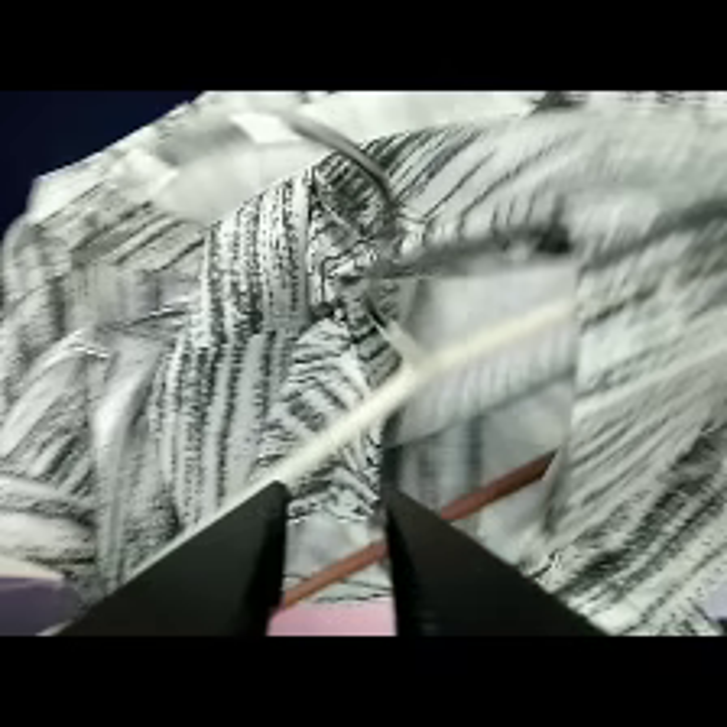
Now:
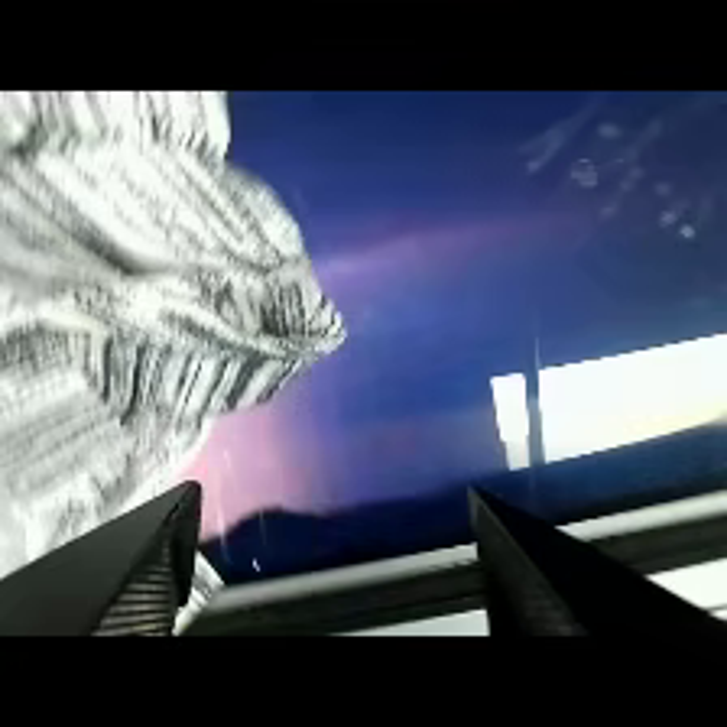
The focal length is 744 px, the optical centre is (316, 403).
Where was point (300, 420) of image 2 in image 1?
out of view
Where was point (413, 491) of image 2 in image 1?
out of view
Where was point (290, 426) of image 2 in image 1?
out of view
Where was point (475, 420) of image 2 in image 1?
out of view
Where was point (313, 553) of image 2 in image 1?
out of view
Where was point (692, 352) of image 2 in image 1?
out of view
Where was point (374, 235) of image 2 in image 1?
out of view
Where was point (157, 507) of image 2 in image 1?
on the gripper
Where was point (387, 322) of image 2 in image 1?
out of view
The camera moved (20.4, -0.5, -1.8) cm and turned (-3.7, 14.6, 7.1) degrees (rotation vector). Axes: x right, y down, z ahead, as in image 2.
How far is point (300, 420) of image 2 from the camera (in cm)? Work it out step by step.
Match in image 1: out of view, so can't triangulate
Depth by eye ≈ 46.1 cm
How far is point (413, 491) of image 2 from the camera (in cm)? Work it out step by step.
Match in image 1: out of view, so can't triangulate
Depth by eye ≈ 47.1 cm
